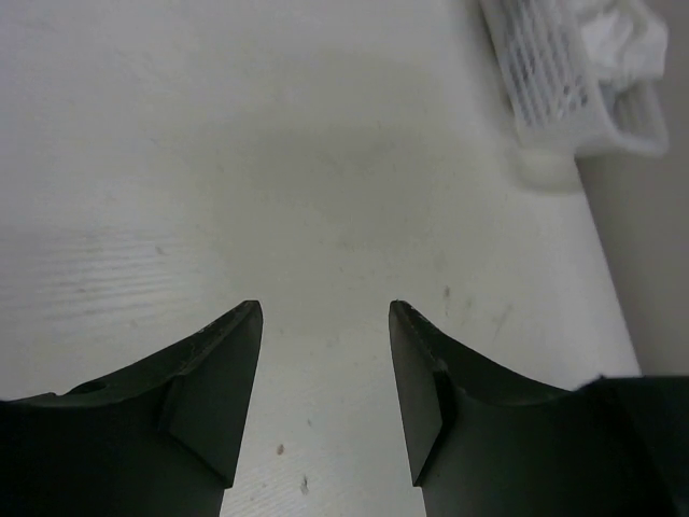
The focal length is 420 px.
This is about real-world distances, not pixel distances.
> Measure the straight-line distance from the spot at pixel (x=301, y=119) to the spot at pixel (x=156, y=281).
~16.3 cm.
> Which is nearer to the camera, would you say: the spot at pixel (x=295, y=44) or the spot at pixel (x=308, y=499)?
The spot at pixel (x=308, y=499).
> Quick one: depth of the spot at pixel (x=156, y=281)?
~22.6 cm.
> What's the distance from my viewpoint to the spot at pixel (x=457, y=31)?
~48.4 cm.
